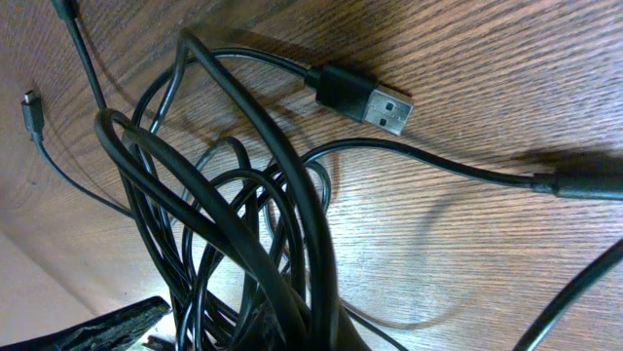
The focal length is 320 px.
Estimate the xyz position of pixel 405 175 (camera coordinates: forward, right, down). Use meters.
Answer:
(0.114, 0.035, 0.000)

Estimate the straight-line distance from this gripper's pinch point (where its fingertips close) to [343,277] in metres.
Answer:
0.08

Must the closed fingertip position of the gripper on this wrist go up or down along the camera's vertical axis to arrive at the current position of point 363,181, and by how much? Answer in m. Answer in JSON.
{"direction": "up", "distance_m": 0.032}

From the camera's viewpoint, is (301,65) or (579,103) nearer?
(579,103)

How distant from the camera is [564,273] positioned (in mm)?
107

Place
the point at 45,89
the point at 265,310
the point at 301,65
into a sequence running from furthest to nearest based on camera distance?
the point at 45,89 > the point at 301,65 > the point at 265,310

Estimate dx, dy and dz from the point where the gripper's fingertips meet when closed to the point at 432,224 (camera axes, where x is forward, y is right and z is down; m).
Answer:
(0.027, 0.048, -0.015)

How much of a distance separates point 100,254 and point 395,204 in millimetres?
431

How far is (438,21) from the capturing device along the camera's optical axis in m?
0.08

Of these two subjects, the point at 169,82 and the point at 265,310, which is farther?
the point at 169,82

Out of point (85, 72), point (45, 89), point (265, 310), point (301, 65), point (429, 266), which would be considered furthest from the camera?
point (45, 89)

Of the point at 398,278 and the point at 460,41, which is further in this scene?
the point at 398,278

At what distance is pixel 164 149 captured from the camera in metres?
0.08

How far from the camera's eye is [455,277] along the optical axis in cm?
13.3

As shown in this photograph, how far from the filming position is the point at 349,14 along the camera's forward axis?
3.57 inches

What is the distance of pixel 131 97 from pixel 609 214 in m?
0.20

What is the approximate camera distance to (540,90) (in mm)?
79

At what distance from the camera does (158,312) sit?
13.1 centimetres

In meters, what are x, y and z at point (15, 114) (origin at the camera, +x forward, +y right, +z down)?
(0.262, -0.246, -0.050)

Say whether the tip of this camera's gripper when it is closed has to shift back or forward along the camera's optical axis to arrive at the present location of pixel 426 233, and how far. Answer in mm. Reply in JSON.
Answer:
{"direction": "forward", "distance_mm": 31}

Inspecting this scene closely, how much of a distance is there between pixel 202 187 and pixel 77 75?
0.538 feet

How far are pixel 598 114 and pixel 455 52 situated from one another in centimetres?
3.7

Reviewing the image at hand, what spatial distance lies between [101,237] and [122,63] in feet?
0.93

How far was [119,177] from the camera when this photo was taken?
0.24m

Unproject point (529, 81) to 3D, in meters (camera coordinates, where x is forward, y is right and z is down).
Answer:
(0.080, 0.056, -0.024)

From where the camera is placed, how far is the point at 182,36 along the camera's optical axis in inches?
4.49
